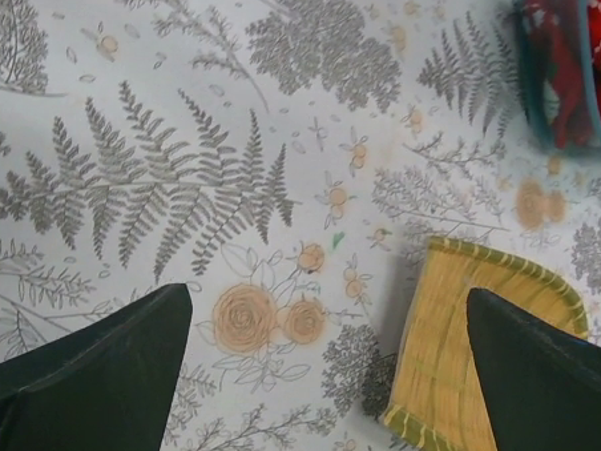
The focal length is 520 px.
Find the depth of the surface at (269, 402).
about 30.4 cm

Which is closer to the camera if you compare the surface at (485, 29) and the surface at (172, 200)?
the surface at (172, 200)

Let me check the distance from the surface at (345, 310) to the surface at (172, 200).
about 13.1 cm

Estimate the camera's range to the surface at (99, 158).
about 26.0 cm

